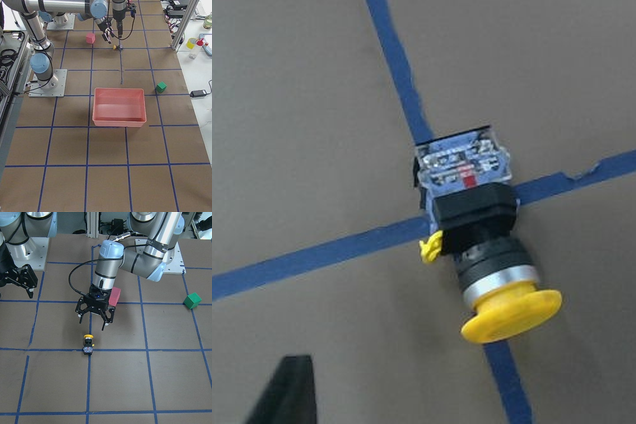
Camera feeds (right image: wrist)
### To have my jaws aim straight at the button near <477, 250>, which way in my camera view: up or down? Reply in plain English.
In the picture, up.

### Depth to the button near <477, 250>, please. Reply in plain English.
21.6 cm.

